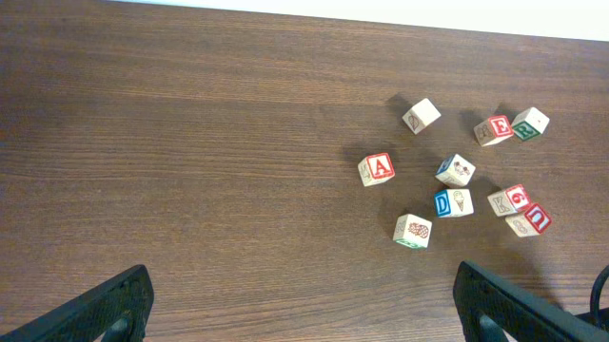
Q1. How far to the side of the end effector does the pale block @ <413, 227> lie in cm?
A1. Right 12.4 cm

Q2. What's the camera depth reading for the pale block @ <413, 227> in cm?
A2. 35.3 cm

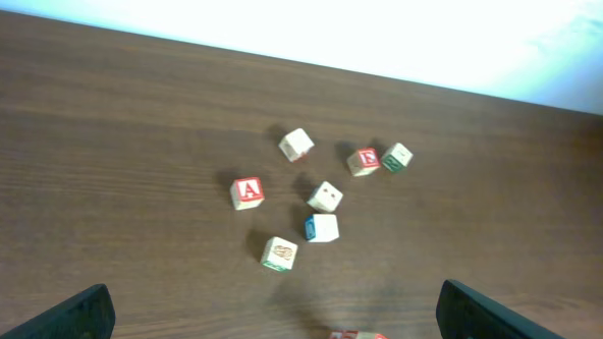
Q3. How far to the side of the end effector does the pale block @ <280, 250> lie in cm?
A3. Right 0.4 cm

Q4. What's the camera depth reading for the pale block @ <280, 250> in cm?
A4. 38.9 cm

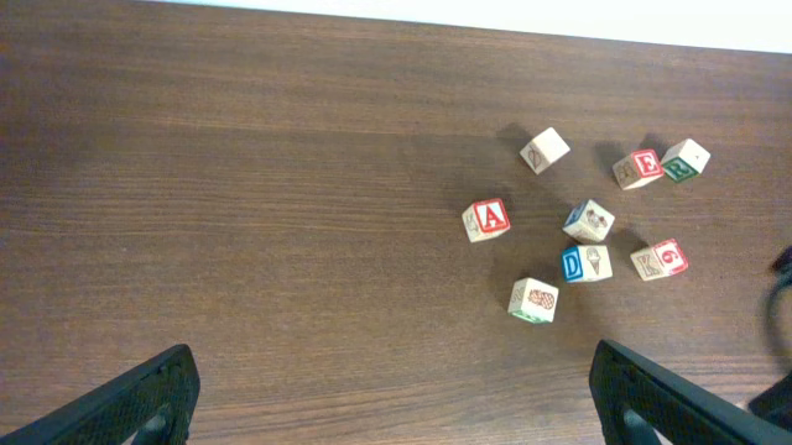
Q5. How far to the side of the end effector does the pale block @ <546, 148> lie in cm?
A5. Right 15.1 cm

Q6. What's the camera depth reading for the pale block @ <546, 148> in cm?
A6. 40.5 cm

